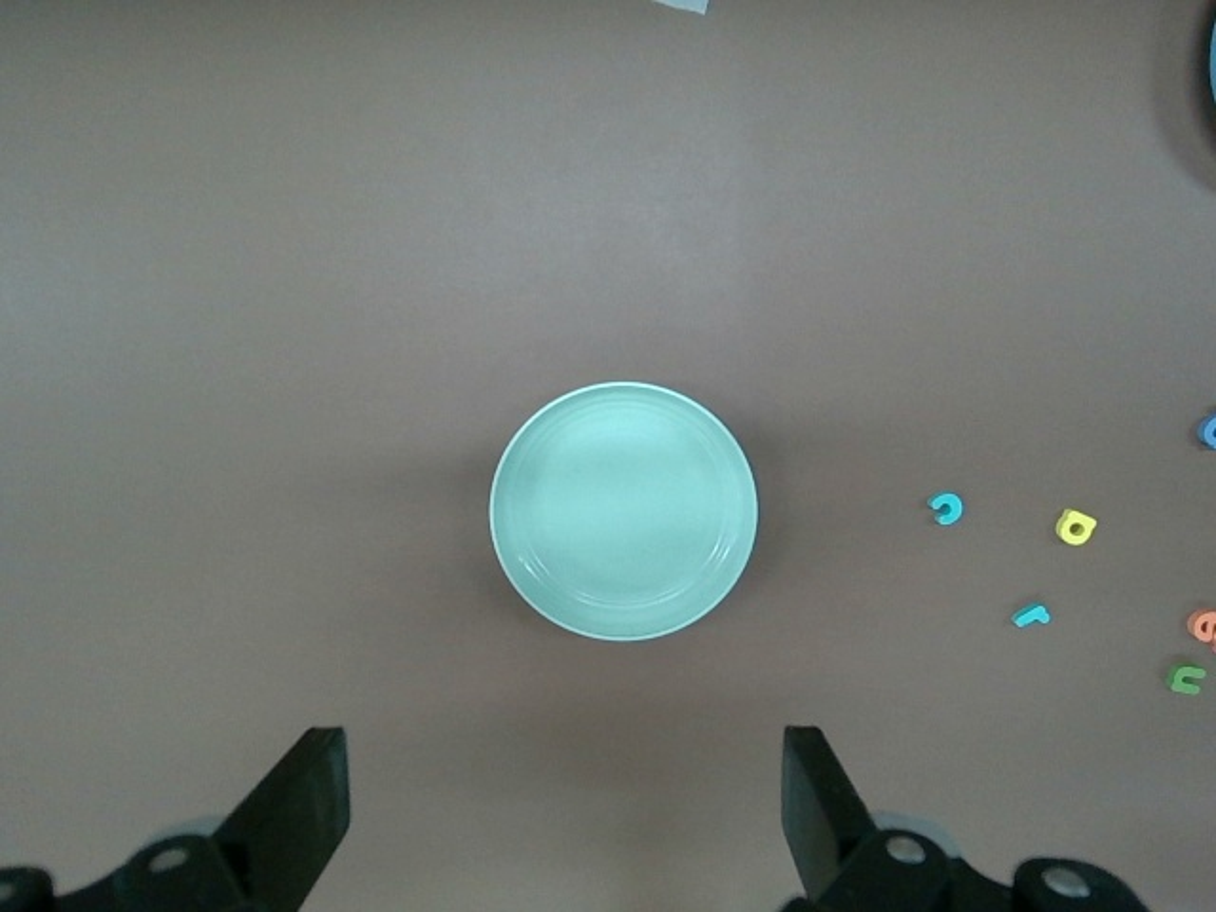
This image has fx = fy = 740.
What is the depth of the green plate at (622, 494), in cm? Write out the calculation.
Physical size ≈ 19.7 cm
Edges: (491, 511), (757, 511)
Apparent size = 757 − 491 = 266 px
Depth = focal length × physical size / apparent size = 740 × 19.7 / 266 = 54.8 cm
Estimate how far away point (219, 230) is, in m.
0.527
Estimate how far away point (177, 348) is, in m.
0.544
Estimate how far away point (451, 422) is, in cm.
55.5
